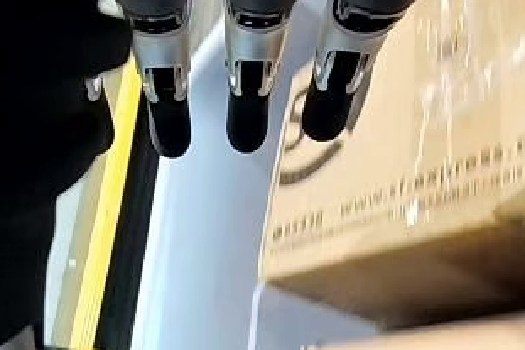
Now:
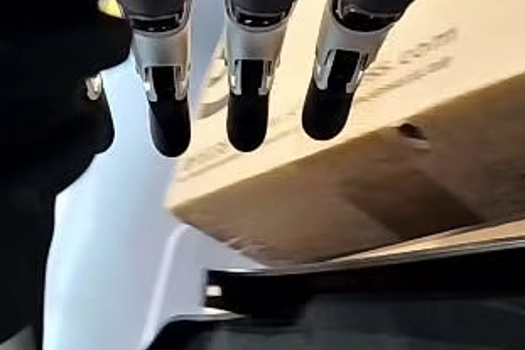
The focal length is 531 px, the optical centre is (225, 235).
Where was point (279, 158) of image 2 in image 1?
[385, 239]
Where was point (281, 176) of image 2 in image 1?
[387, 255]
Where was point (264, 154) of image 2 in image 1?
[366, 234]
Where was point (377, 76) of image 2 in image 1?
[491, 162]
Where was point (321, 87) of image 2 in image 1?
on the gripper
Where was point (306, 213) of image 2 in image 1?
[412, 282]
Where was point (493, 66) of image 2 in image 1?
out of view
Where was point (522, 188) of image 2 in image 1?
out of view
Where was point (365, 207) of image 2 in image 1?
[478, 276]
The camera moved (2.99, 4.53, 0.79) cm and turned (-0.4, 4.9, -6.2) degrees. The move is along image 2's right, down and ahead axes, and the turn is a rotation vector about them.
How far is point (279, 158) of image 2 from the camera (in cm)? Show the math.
Same point in image 1: (385, 239)
Lens distortion: small
With the camera's turn undone = (385, 239) rotated by (0.4, -4.9, 6.2) degrees = (336, 250)
Parallax in y = 250 - 158 = 92 px
Pixels from centre = 250 - 235 = 15 px
Depth = (focal length * move down - pixels from centre * move ahead) / parallax = (531 * 4.53 - 15 * 0.79) / 92 = (2405.43 - 11.85) / 92 = 2393.58 / 92 = 26.0 cm
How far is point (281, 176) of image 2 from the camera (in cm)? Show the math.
Same point in image 1: (387, 255)
Lens distortion: small
With the camera's turn undone = (387, 255) rotated by (0.4, -4.9, 6.2) degrees = (336, 265)
Parallax in y = 265 - 176 = 89 px
Pixels from centre = 265 - 235 = 30 px
Depth = (focal length * move down - pixels from centre * move ahead) / parallax = (531 * 4.53 - 30 * 0.79) / 89 = (2405.43 - 23.7) / 89 = 2381.73 / 89 = 26.8 cm
